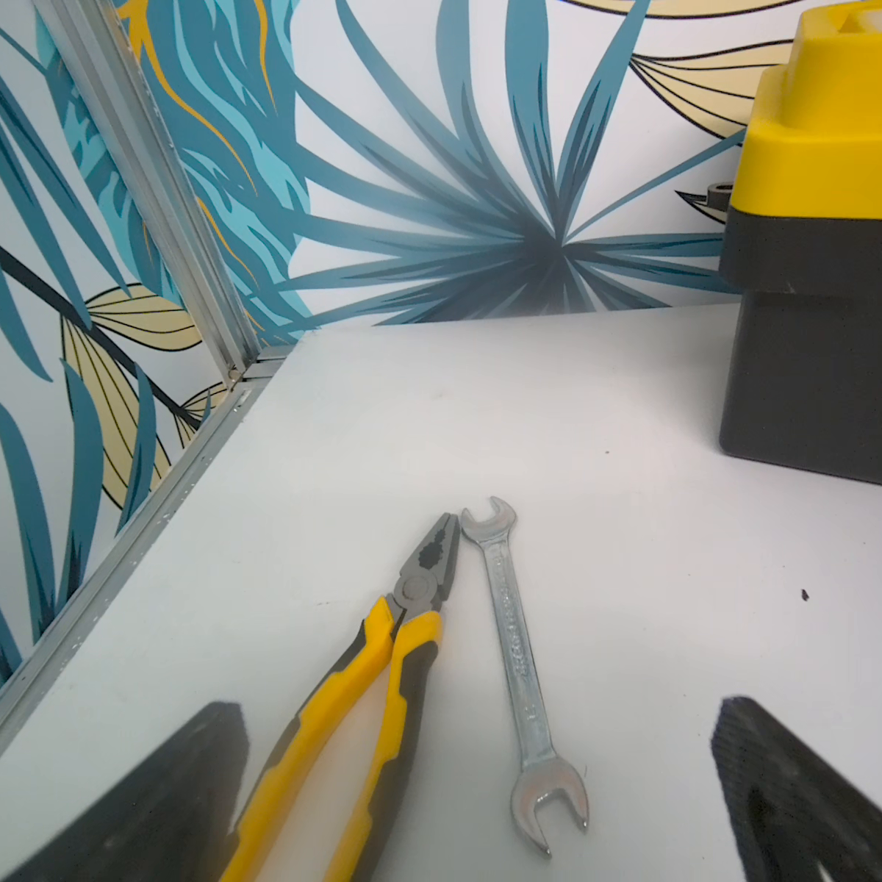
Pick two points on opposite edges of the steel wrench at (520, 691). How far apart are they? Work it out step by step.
Physical span: about 12.1 cm
Edge pixels: (478, 520), (548, 802)
Span in the image = sqrt((548 - 478)^2 + (802 - 520)^2) = 291 px
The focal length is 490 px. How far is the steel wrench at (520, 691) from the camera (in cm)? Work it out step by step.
Distance from the camera = focal length * physical span / span in the image = 490 * 12.1 / 291 = 20.4 cm
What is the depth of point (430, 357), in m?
0.407
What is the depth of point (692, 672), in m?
0.199
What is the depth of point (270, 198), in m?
0.412
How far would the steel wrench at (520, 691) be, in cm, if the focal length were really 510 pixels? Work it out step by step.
Distance from the camera = focal length * physical span / span in the image = 510 * 12.1 / 291 = 21.2 cm
